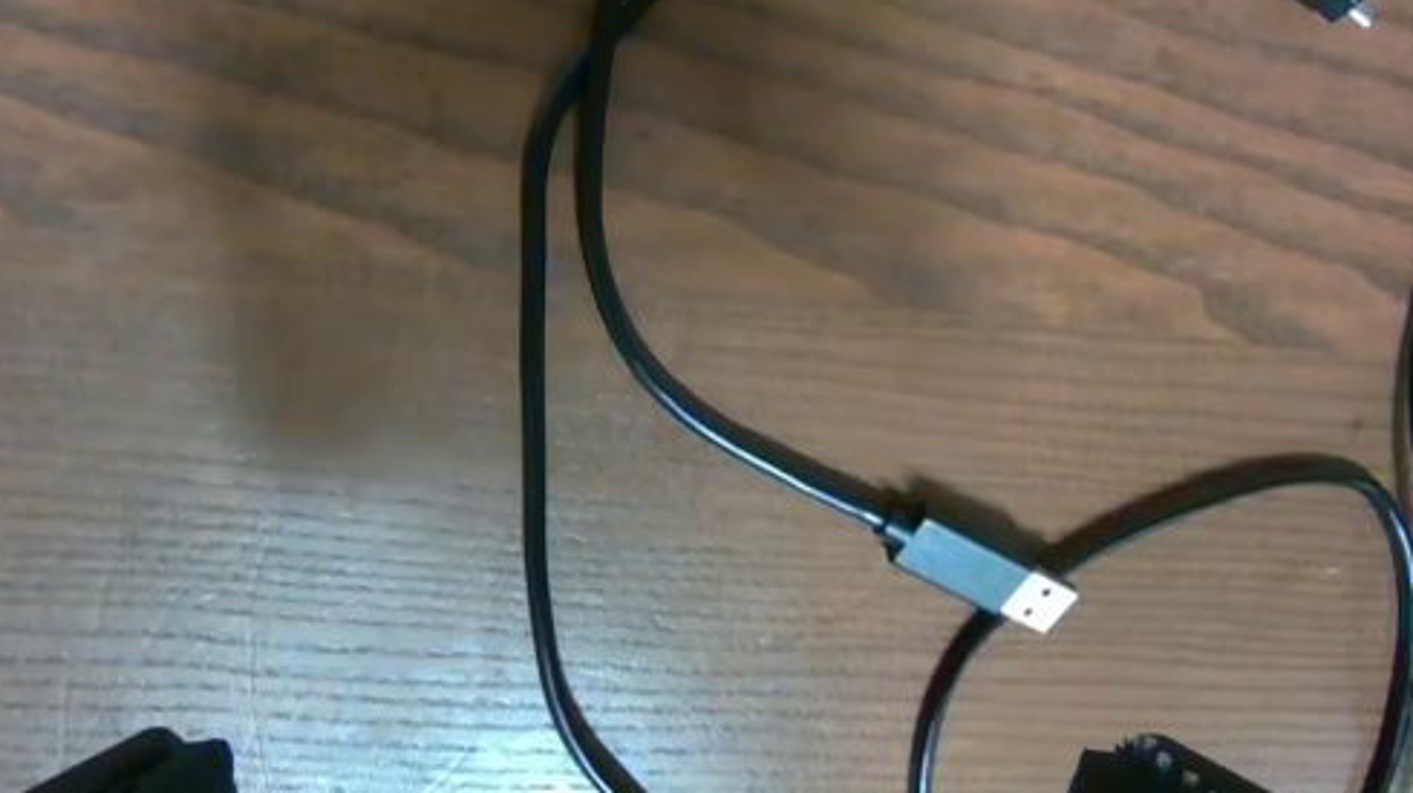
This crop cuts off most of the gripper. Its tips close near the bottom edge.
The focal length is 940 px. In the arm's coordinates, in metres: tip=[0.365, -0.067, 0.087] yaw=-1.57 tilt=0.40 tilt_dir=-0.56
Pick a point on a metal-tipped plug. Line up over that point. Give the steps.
Metal-tipped plug: pixel (996, 578)
Going straight down, the gripper lands at: (545, 572)
Error right in the image: about 0.094 m
Error up in the image: about -0.003 m
Image right, in the arm's axes = (cos(yaw), sin(yaw)) = (cos(-1.57), sin(-1.57)) = (0.001, -1.000)
Image up, in the arm's axes = (-sin(yaw), cos(yaw)) = (1.000, 0.001)
Move = error right * image right + error up * image up = 0.094 * (0.001, -1.000) + (-0.003) * (1.000, 0.001) = (-0.003, -0.094) m
Target = tip + move = (0.365, -0.067) + (-0.003, -0.094) = (0.362, -0.161) m
Distance to move = sqrt((-0.003)^2 + (-0.094)^2) = 0.094 m
Lined up before the move (within 0.02 m)? 0.094 >= 0.02, so no
